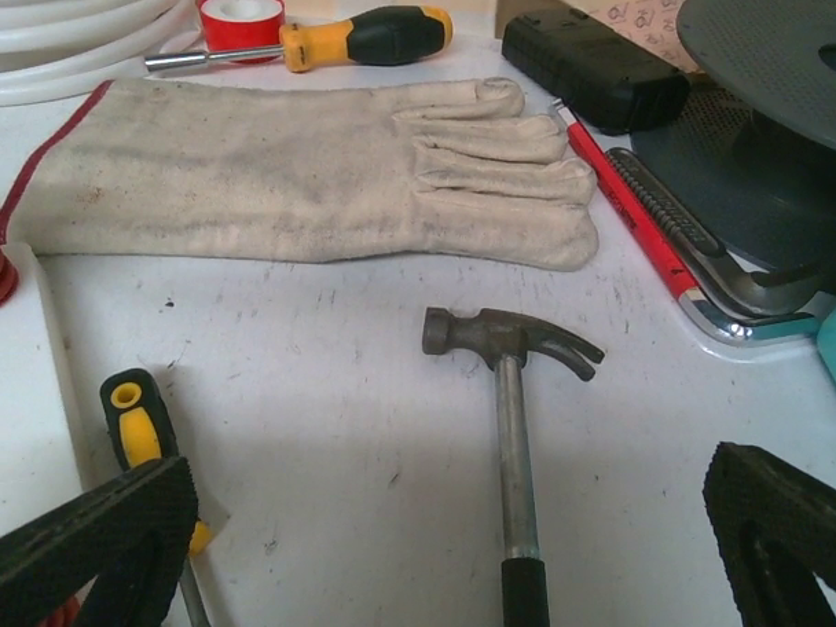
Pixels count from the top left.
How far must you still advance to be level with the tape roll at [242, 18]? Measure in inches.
11.5
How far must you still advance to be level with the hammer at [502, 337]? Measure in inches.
3.7
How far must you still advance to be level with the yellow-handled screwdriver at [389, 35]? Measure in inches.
11.4
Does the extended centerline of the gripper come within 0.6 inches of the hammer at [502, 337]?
No
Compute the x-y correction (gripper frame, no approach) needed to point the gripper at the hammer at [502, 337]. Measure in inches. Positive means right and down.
[0.8, 1.1]
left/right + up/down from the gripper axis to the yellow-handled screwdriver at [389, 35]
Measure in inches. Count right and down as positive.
[-1.4, -2.7]
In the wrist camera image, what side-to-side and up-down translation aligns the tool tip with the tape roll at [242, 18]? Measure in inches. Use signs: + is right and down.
[-4.9, -3.0]
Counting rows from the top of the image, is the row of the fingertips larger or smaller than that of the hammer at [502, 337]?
Larger
